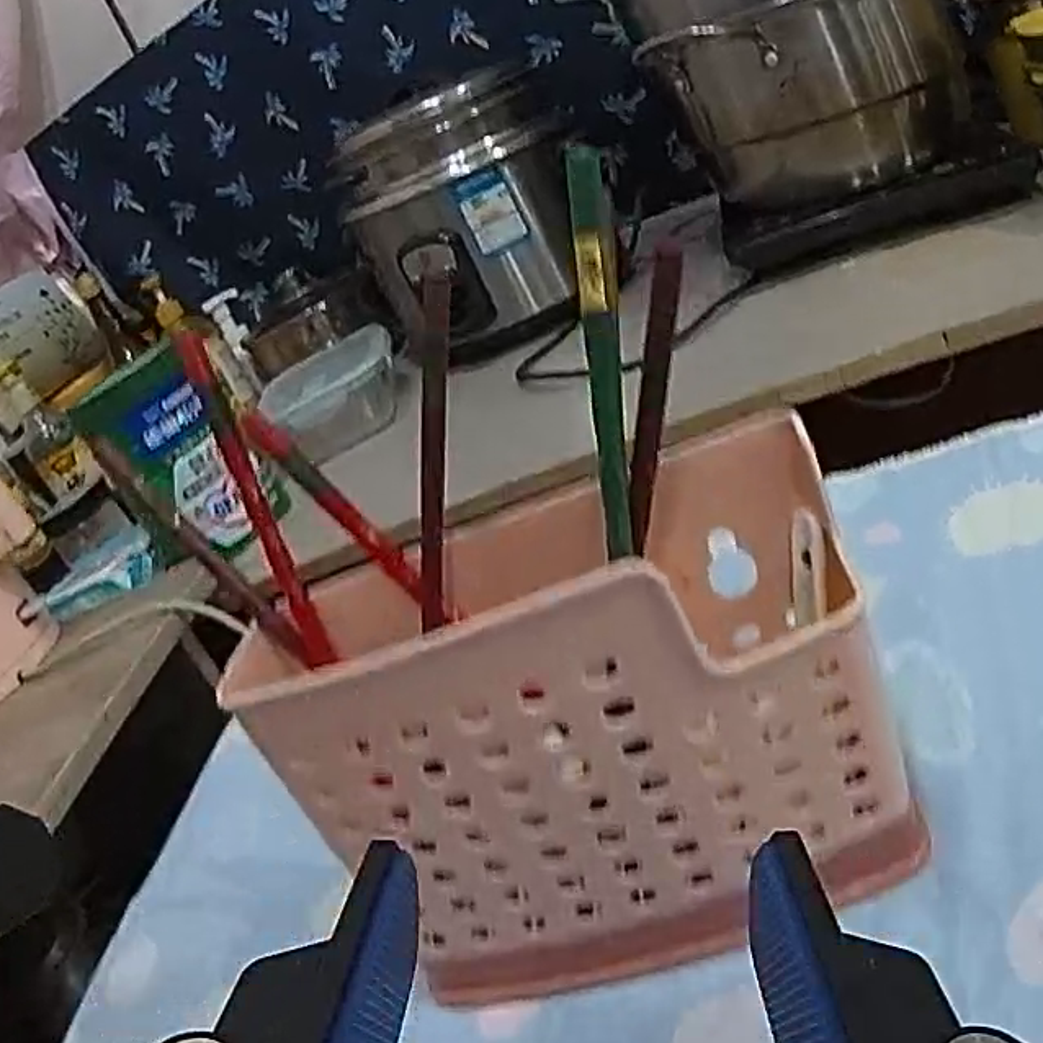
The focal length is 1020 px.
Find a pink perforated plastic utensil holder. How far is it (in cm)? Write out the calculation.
Position in the image: (579, 762)
Endpoints: (325, 834), (868, 635)
Size in pixels = sqrt((868 - 325)**2 + (834 - 635)**2) = 578 px
Actual size ~ 17.6 cm
Depth = focal length * actual size / size in pixels = 1020 * 17.6 / 578 = 31.1 cm
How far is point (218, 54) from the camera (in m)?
1.056
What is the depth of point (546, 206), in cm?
90.5
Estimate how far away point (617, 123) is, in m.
1.093
